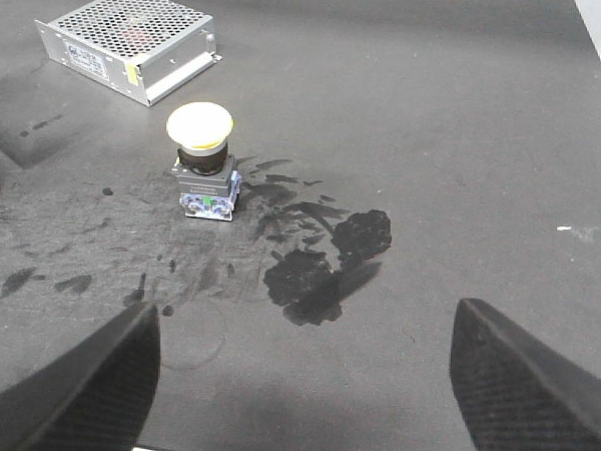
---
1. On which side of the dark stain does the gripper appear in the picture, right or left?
Right.
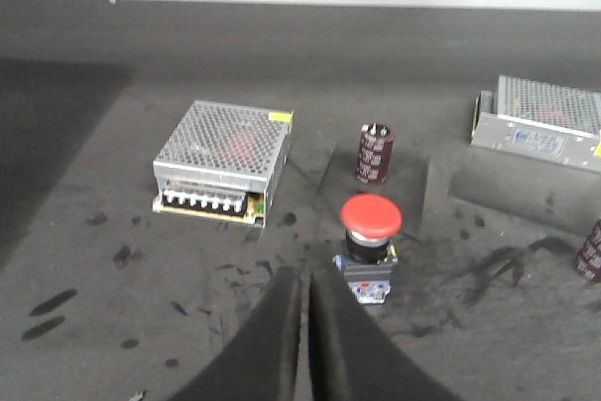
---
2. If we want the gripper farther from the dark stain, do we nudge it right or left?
Right.
